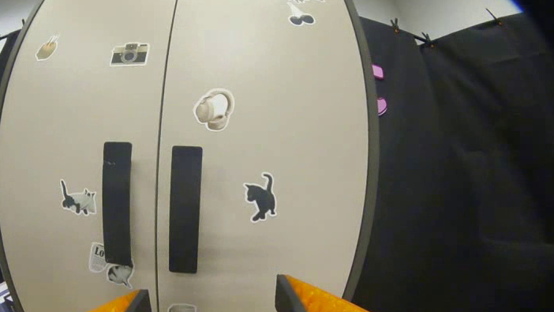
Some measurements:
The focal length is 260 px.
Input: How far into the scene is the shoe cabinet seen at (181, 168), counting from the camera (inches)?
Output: 8.8in
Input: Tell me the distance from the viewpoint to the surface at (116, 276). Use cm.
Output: 23.0cm
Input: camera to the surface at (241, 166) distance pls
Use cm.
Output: 27.1cm
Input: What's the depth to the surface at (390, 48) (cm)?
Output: 88.3cm
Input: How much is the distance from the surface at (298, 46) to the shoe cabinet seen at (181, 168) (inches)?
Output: 8.8in
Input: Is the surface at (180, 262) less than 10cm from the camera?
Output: no
